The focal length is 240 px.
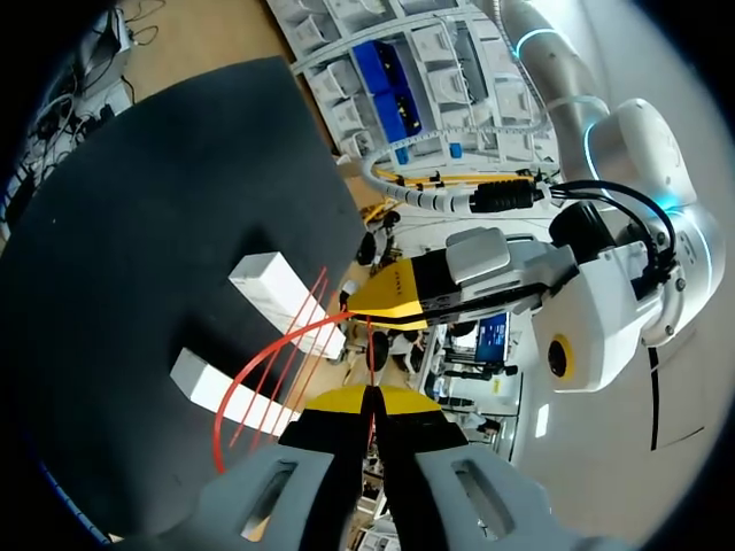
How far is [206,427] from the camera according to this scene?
0.318m

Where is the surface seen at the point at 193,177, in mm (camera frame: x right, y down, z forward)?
(-320, -184, 313)

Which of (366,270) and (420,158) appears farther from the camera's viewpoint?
(366,270)

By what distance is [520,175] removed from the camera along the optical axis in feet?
4.777

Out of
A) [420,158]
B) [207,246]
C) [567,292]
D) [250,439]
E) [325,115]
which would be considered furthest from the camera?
[420,158]

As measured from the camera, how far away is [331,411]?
0.074 meters

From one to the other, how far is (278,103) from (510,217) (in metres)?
2.537

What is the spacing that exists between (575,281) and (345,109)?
6.881 ft

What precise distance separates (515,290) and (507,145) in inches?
70.59

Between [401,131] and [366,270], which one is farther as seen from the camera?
[366,270]

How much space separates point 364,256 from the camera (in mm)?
1970

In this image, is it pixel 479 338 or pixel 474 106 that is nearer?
pixel 474 106

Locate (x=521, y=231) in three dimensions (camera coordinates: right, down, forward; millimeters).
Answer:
(1703, -566, 2363)

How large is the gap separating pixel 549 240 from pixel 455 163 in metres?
1.678

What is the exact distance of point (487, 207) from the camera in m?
0.099

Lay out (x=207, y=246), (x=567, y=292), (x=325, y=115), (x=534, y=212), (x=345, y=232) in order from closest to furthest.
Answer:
(x=567, y=292), (x=207, y=246), (x=345, y=232), (x=325, y=115), (x=534, y=212)

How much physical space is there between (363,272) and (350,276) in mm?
227

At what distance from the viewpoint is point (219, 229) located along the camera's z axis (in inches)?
14.90

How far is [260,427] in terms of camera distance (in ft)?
1.067

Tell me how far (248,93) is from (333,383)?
212.0 cm

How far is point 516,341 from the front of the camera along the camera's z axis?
405.2 cm

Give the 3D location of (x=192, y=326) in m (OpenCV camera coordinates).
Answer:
(-0.314, 0.080, 0.329)

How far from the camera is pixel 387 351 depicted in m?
1.899
